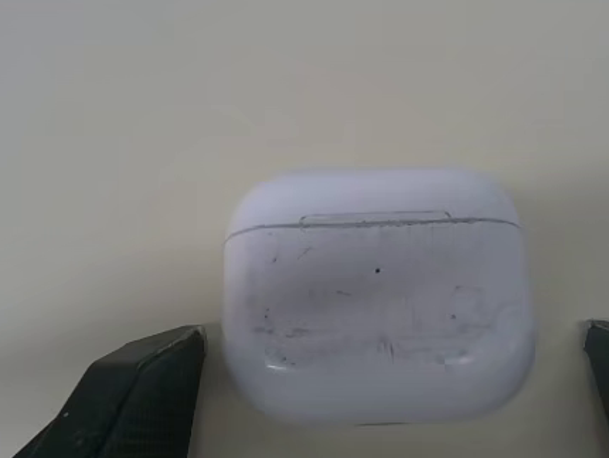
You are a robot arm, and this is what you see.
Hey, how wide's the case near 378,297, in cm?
Just about 5.0 cm.
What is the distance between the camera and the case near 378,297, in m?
Maybe 0.086 m.
